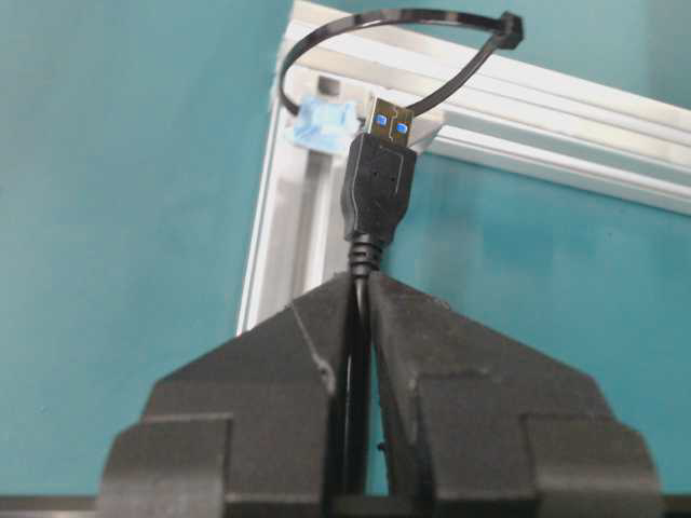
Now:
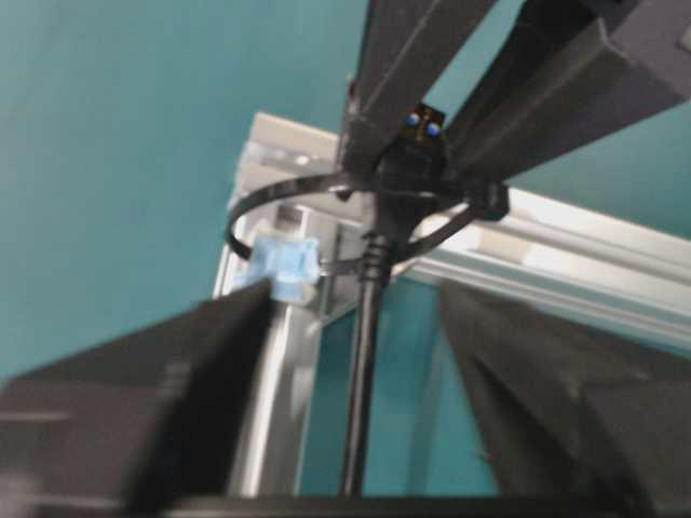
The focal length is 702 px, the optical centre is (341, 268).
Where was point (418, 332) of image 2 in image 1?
[445, 199]
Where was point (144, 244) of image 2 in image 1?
[199, 123]
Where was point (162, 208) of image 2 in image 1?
[213, 93]
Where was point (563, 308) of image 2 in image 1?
[574, 174]
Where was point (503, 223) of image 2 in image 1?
[517, 92]
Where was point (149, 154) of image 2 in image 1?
[198, 47]
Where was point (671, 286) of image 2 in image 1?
[671, 147]
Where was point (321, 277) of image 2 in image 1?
[359, 135]
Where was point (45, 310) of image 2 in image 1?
[119, 177]
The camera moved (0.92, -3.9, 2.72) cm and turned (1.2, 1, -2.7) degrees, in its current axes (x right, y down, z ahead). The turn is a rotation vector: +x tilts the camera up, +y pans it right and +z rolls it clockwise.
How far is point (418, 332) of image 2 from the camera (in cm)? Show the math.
Match in image 1: (445, 199)
Lens distortion: small
With the camera's turn undone = (445, 199) rotated by (-1.2, -1, 2.7) degrees = (435, 219)
Shift in y = 219 - 332 = -113 px
Pixels from centre = 219 - 268 = -49 px
Depth = (focal length × move down - pixels from centre × move ahead) / shift = (702 × (-3.9) - (-49) × 2.72) / (-113) = (-2737.8 - (-133.28)) / (-113) = -2604.52 / (-113) = 23.0 cm
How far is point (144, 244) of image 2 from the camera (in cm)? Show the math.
Match in image 1: (199, 123)
Lens distortion: small
With the camera's turn undone = (199, 123) rotated by (-1.2, -1, 2.7) degrees = (193, 131)
Shift in y = 131 - 244 = -113 px
Pixels from centre = 131 - 268 = -137 px
Depth = (focal length × move down - pixels from centre × move ahead) / shift = (702 × (-3.9) - (-137) × 2.72) / (-113) = (-2737.8 - (-372.64)) / (-113) = -2365.16 / (-113) = 20.9 cm
